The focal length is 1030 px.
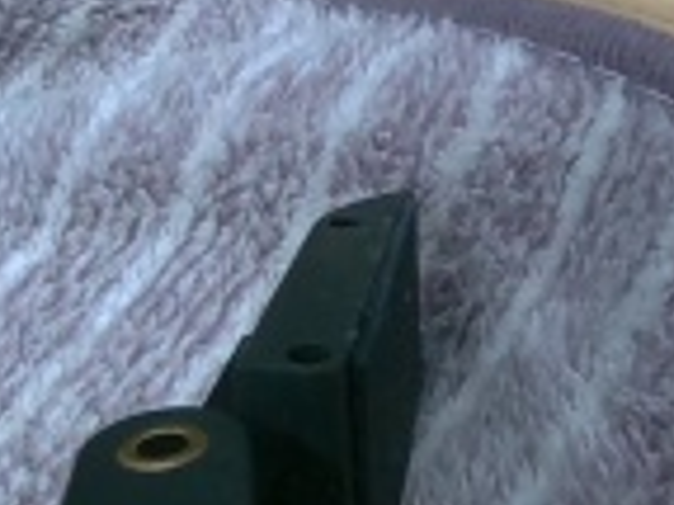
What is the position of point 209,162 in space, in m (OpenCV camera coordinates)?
(-0.014, -0.010, 0.120)

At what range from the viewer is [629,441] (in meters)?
0.09

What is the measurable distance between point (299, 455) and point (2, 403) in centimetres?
5.4

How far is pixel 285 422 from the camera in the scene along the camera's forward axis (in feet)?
0.23

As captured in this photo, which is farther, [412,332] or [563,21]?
[563,21]

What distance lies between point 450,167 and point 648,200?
0.02 metres

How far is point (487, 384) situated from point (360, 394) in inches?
0.95

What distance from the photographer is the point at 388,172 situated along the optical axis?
4.25 inches

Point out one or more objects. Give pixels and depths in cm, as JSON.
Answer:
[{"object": "towel", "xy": [120, 153], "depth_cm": 12.4}]

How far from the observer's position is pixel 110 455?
2.71 inches

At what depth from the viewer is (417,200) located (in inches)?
4.08

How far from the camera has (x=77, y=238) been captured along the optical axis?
0.12 metres

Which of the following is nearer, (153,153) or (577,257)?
(577,257)

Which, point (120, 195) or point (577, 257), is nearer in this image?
point (577, 257)

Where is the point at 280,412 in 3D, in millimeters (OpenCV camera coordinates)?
(-3, 11, 70)

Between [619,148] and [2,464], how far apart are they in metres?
0.07

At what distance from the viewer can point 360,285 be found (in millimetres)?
79

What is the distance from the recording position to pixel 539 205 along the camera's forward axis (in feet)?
0.34
